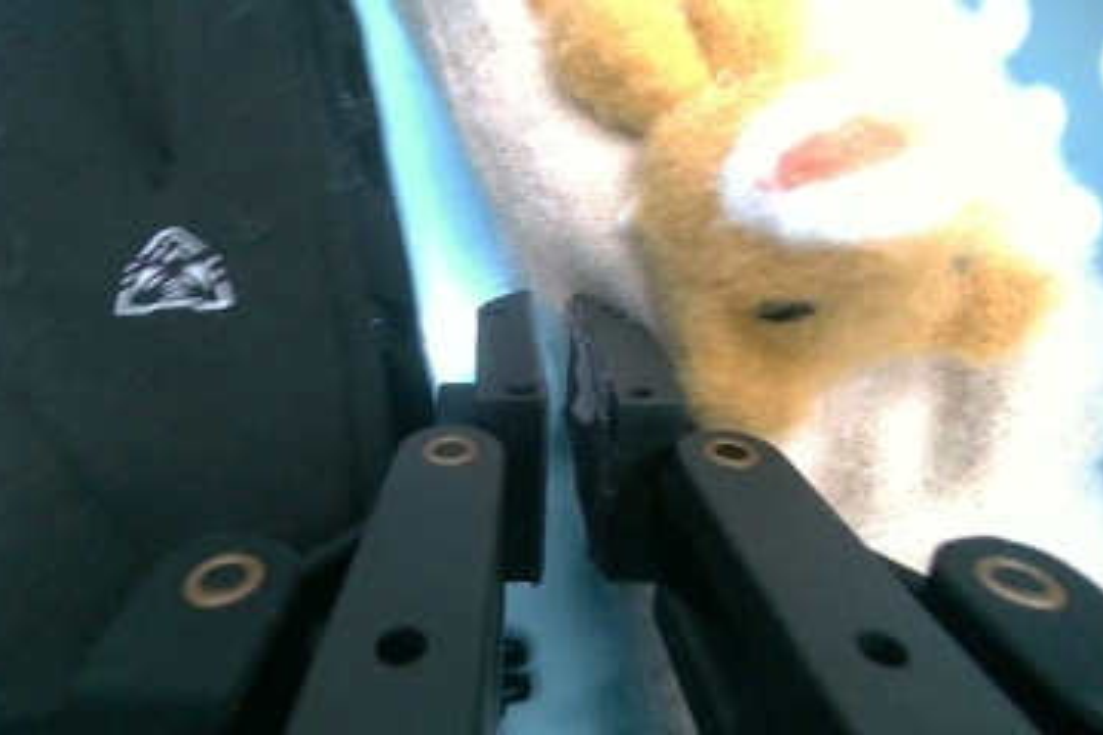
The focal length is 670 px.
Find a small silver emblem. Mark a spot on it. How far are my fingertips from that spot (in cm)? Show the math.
Where the fingertips would meet: at (568, 379), depth ≈ 11.2 cm
Small silver emblem: at (173, 274), depth ≈ 9.3 cm
Ahead = object depth - fingertip depth = 9.3 - 11.2 = -1.9 cm
Right of the fingertips ≈ -5.7 cm
Down from the fingertips ≈ -1.5 cm
Distance = sqrt(ahead^2 + right^2 + down^2) = sqrt((-1.9)^2 + (-5.7)^2 + (-1.5)^2) = 6.2 cm
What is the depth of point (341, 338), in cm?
9.9
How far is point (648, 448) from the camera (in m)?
0.077
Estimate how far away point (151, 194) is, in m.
0.095
